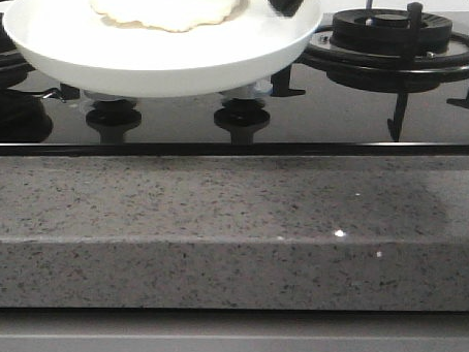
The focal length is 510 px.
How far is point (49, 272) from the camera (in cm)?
23.9
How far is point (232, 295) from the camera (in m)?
0.242
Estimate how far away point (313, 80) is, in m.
0.816
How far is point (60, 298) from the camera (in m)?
0.244
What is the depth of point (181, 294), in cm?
24.2
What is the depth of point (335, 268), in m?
0.235
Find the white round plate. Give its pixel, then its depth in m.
(59, 11), 0.347 m
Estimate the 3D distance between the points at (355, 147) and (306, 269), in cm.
10.6
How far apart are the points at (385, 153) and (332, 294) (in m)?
0.110
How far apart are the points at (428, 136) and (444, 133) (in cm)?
2.7
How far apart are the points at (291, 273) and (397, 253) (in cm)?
4.8
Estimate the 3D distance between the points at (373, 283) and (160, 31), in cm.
18.1
